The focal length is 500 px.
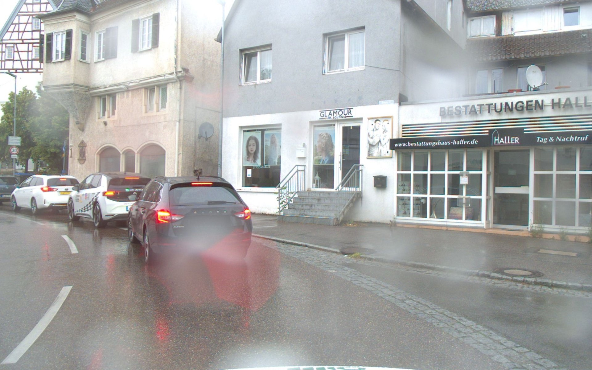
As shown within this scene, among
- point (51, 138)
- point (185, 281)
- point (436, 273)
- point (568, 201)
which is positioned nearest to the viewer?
point (185, 281)

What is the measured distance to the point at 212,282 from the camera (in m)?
7.58

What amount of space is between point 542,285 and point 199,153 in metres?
17.3

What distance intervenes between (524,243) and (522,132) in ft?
10.2

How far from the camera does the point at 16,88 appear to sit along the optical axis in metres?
51.4

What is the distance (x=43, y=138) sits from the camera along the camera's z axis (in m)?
35.8

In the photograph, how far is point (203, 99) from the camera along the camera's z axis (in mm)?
22740

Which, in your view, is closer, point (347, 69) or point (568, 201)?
point (568, 201)

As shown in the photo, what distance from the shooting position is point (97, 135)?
26.0 m

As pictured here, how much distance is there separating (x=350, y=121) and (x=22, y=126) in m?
35.6

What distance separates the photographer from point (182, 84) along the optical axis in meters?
21.8

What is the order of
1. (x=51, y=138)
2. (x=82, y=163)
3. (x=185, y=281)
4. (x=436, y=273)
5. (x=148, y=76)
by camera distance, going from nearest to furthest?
(x=185, y=281) < (x=436, y=273) < (x=148, y=76) < (x=82, y=163) < (x=51, y=138)

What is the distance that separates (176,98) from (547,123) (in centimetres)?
1492

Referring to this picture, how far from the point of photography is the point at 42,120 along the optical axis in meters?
36.6

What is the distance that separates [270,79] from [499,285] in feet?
44.7

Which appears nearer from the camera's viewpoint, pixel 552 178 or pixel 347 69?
pixel 552 178

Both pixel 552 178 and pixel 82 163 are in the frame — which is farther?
pixel 82 163

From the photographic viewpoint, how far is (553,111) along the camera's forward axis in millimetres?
13310

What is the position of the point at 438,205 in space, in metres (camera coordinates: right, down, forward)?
(4.24, 0.70, 15.37)

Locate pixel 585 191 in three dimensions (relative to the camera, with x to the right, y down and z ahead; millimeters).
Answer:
(7479, 252, 13081)

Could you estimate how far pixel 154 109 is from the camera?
2294 cm

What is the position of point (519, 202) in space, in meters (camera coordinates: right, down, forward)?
(8.01, 0.72, 18.23)

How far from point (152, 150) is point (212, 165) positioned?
2.83 metres
